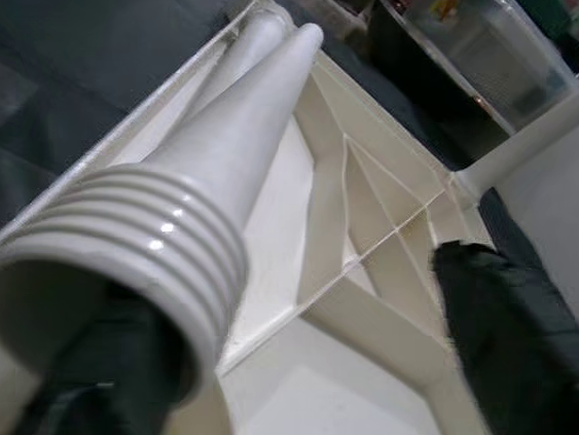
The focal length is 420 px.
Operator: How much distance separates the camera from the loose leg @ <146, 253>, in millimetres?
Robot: 67 millimetres
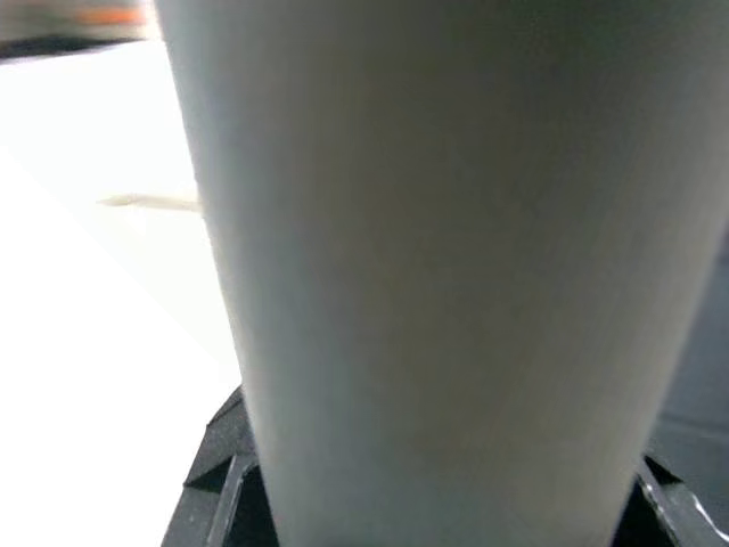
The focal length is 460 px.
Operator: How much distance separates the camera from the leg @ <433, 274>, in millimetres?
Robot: 39 millimetres
